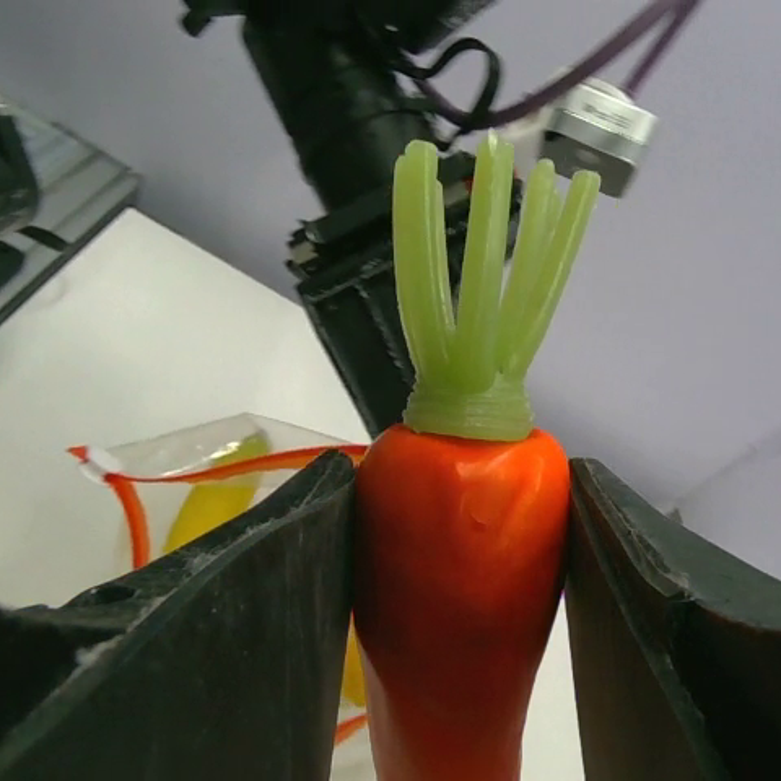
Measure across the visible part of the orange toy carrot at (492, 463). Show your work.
Actual size ≈ 3.6 cm
Edge pixels: (368, 452), (569, 470)
Apparent size = √((569 − 368)² + (470 − 452)²) = 202 px
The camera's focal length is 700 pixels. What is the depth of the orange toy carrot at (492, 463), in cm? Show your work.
Distance from the camera = focal length × actual size / apparent size = 700 × 3.6 / 202 = 12.5 cm
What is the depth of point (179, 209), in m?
0.721
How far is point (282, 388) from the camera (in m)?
0.627
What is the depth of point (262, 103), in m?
0.652
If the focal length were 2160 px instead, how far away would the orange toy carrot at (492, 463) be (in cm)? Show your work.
Distance from the camera = focal length × actual size / apparent size = 2160 × 3.6 / 202 = 38.5 cm
